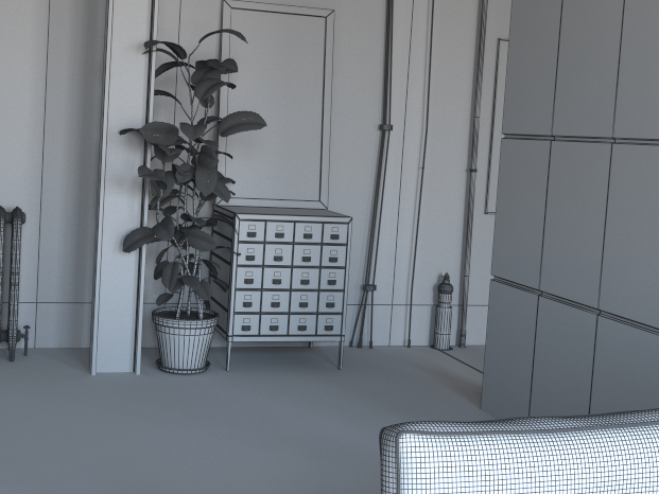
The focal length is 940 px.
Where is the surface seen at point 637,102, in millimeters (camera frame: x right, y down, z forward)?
(1395, -661, 4351)

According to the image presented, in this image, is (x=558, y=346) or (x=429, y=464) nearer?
(x=429, y=464)

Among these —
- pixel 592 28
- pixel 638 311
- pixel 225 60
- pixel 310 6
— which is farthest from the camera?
pixel 310 6

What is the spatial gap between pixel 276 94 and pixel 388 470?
15.4ft

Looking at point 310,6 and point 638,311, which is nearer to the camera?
point 638,311

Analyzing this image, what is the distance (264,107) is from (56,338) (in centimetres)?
213

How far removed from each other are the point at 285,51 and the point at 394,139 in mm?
1058

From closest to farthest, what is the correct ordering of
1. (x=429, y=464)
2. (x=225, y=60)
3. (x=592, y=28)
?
(x=429, y=464) < (x=592, y=28) < (x=225, y=60)

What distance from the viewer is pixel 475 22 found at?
23.2ft

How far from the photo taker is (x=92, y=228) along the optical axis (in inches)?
248

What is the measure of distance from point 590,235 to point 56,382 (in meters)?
3.12

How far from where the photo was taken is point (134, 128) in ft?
18.2

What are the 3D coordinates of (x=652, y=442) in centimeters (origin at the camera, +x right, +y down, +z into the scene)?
(76, 46, 230)

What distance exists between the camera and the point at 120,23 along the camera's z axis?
219 inches

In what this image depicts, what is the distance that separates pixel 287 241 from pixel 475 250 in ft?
6.11

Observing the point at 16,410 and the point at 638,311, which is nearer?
the point at 638,311

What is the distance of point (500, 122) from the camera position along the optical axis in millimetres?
7225

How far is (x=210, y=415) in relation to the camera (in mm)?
5130

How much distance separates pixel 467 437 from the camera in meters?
2.17

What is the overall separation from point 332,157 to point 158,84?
4.49ft

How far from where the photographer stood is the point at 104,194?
566 centimetres

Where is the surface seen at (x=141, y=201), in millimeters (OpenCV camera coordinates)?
(-1160, -278, 5748)

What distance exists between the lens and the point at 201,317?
5.95 m
